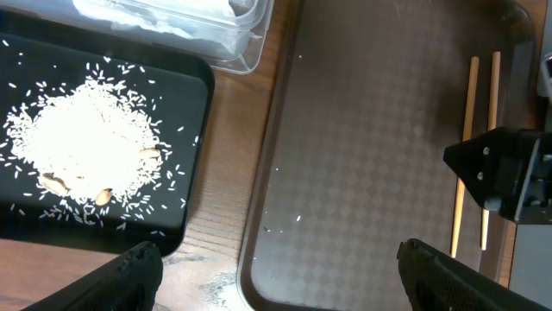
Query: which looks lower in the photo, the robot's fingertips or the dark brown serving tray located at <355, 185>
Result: The robot's fingertips
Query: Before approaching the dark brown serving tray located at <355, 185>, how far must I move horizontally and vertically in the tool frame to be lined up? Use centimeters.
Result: Right by 8.7 centimetres, then down by 9.6 centimetres
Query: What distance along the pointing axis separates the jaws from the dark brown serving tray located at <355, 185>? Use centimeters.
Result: 19.8 centimetres
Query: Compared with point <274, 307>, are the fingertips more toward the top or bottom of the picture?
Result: Top
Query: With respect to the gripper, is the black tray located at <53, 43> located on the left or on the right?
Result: Left
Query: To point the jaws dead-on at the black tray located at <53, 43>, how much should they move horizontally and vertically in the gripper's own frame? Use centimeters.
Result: Left by 21.9 centimetres, then up by 5.2 centimetres
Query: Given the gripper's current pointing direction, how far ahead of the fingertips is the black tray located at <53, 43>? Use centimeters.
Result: 21.9 centimetres
